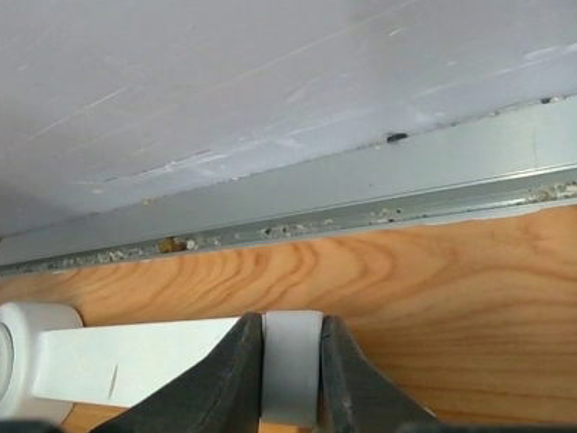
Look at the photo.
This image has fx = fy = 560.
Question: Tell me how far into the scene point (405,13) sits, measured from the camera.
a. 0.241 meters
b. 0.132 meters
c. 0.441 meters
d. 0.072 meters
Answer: b

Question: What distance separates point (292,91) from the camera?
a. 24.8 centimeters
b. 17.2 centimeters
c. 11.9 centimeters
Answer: b

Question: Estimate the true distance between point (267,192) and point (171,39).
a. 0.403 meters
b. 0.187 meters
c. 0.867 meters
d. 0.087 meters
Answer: d

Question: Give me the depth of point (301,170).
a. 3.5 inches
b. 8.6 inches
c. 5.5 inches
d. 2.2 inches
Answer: b

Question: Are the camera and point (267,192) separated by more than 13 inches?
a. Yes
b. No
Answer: b

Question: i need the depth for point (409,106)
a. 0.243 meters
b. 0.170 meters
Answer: b

